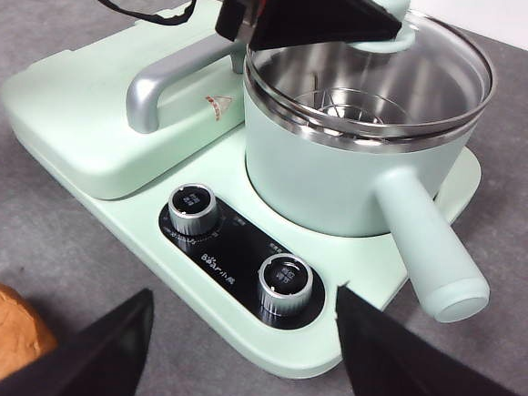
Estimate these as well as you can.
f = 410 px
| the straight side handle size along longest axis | 9 centimeters |
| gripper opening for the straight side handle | 3 centimeters |
